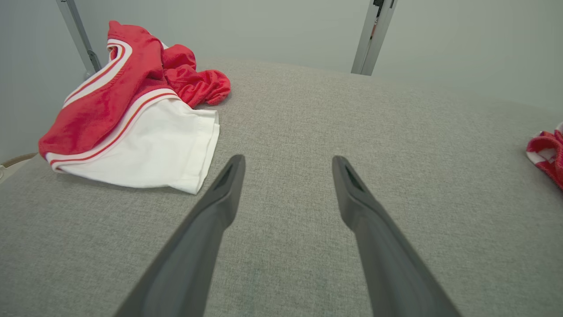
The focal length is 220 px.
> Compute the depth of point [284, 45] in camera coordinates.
72.2 centimetres.
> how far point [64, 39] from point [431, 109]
85.9 centimetres
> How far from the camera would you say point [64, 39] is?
Point [64, 39] sits about 52.5 centimetres away.
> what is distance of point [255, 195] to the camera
It's roughly 19.8 centimetres from the lens.
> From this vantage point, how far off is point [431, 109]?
Point [431, 109] sits about 32.9 centimetres away.
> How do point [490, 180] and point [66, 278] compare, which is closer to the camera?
Point [66, 278], by the look of it.
